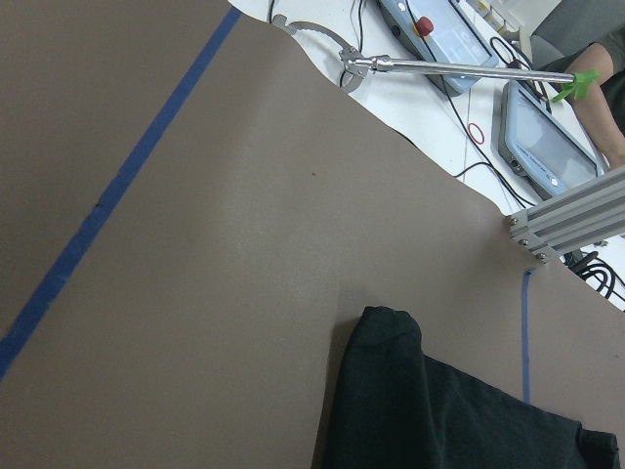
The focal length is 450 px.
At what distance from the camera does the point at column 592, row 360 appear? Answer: Approximately 52.1 cm
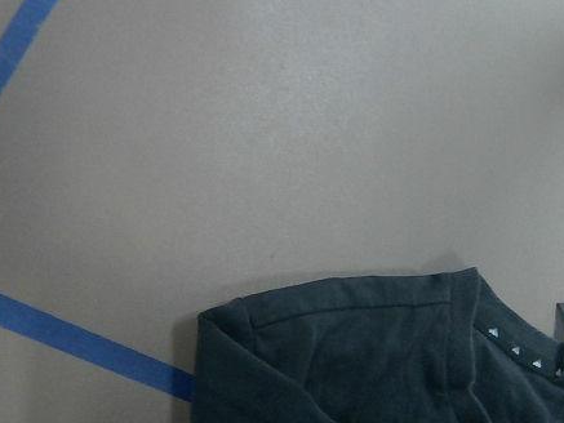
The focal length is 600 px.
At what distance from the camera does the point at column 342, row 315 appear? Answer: Approximately 28.0 cm
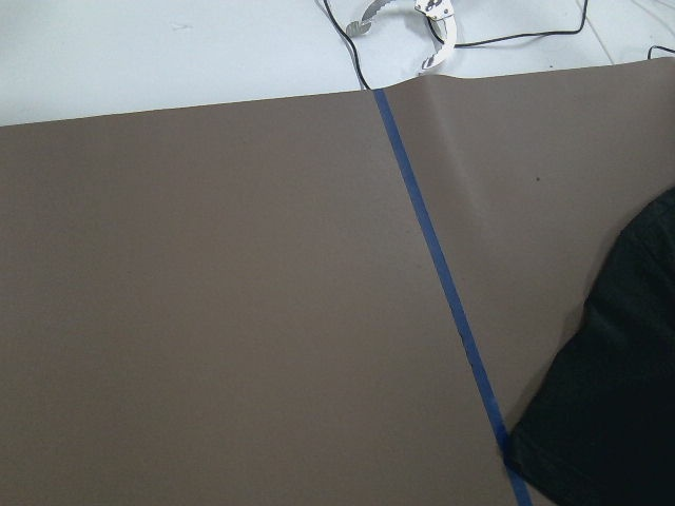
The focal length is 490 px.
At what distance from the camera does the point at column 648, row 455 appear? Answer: Approximately 35.9 cm
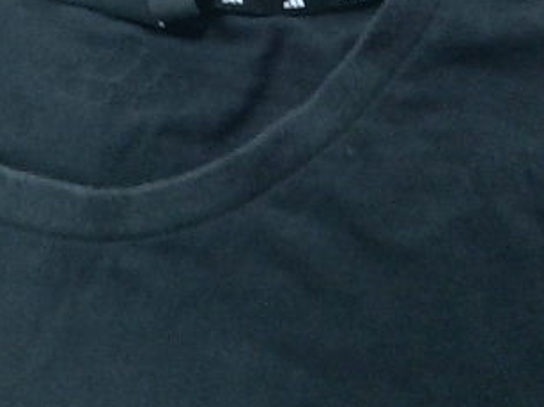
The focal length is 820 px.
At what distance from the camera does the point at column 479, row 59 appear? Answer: Approximately 23.5 cm
